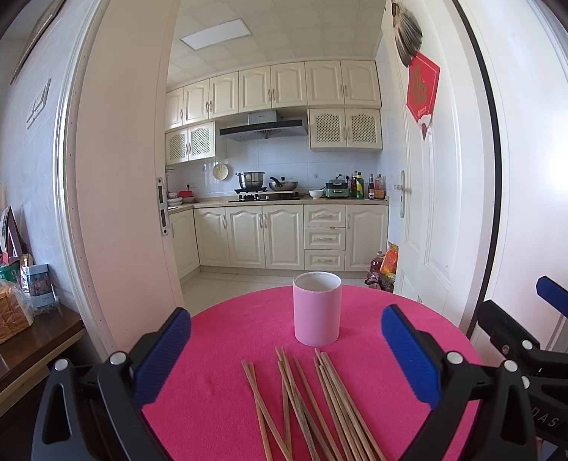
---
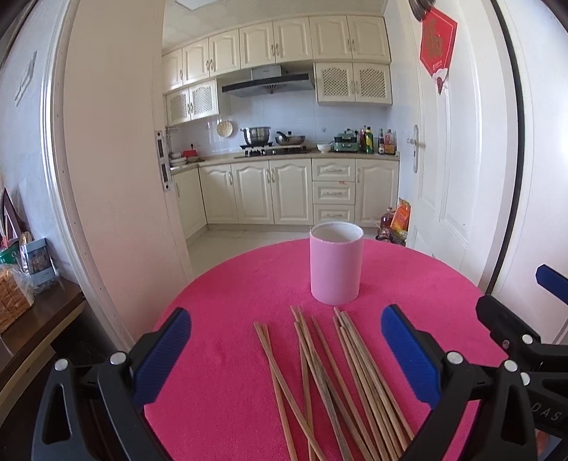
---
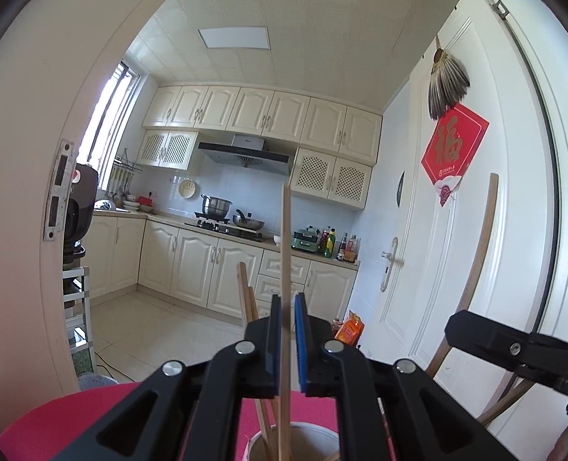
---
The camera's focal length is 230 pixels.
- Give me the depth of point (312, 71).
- approx. 169 cm
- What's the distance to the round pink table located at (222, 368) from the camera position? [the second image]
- approx. 24 cm
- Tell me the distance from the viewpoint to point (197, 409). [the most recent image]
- approx. 5 cm
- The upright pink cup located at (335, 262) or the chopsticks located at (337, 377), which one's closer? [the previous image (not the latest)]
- the chopsticks
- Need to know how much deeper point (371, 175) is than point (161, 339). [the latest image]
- approx. 78 cm
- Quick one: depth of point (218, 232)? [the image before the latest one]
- approx. 252 cm
